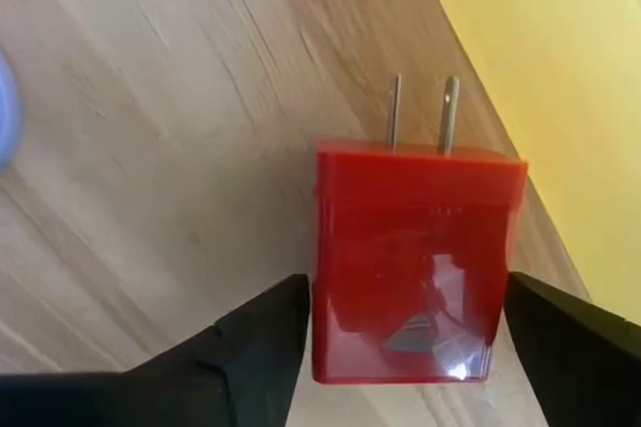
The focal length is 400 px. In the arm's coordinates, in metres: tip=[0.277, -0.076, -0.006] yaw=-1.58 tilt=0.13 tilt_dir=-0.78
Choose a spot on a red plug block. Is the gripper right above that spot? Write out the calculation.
Red plug block: pixel (414, 264)
Where the gripper would land: (414, 286)
Gap right in the image: about -0.004 m
Gap up in the image: about 0.015 m
Image right, in the arm's axes = (cos(yaw), sin(yaw)) = (cos(-1.58), sin(-1.58)) = (-0.009, -1.000)
Image up, in the arm's axes = (-sin(yaw), cos(yaw)) = (1.000, -0.009)
Move = gap right * image right + gap up * image up = -0.004 * (-0.009, -1.000) + 0.015 * (1.000, -0.009) = (0.015, 0.004) m
Goal = tip + move = (0.277, -0.076) + (0.015, 0.004) = (0.292, -0.072) m
Length of the move = sqrt(0.015^2 + 0.004^2) = 0.016 m
Lined up (within 0.02 m)? 0.016 < 0.02, so yes
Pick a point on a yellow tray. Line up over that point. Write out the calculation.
Yellow tray: pixel (639, 145)
Where the gripper would land: (414, 286)
Gap right in the image: about 0.069 m
Gap up in the image: about 0.037 m
Image right, in the arm's axes = (cos(yaw), sin(yaw)) = (cos(-1.58), sin(-1.58)) = (-0.009, -1.000)
Image up, in the arm's axes = (-sin(yaw), cos(yaw)) = (1.000, -0.009)
Move = gap right * image right + gap up * image up = 0.069 * (-0.009, -1.000) + 0.037 * (1.000, -0.009) = (0.036, -0.069) m
Goal = tip + move = (0.277, -0.076) + (0.036, -0.069) = (0.313, -0.145) m
Length of the move = sqrt(0.036^2 + (-0.069)^2) = 0.078 m
Lined up already (within 0.02 m)? 0.078 >= 0.02, so no
